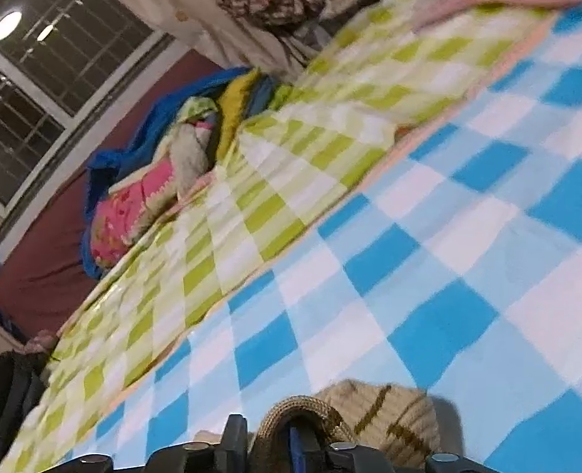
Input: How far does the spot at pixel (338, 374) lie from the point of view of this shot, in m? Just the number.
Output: 0.27
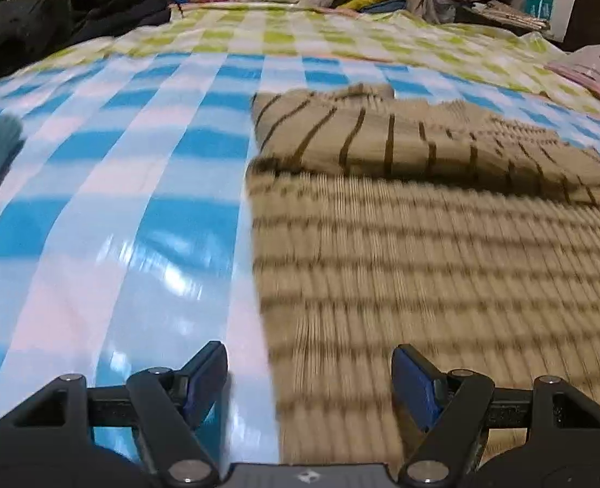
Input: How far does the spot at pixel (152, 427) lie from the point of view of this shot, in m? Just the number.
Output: 0.07
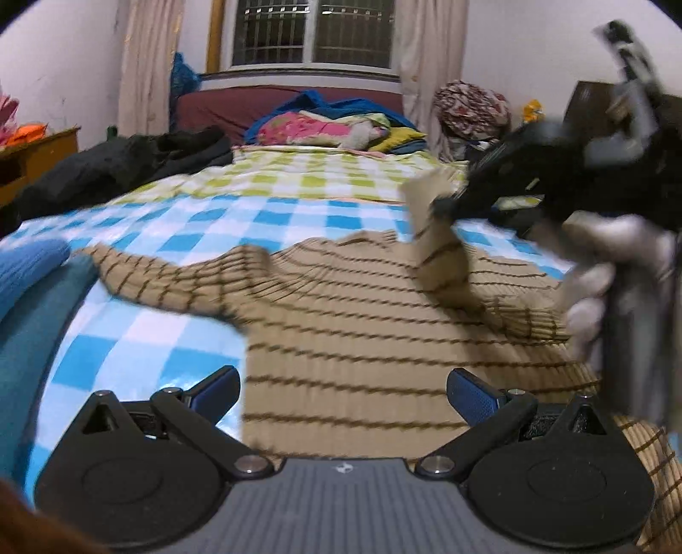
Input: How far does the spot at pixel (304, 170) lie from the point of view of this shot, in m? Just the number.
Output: 0.81
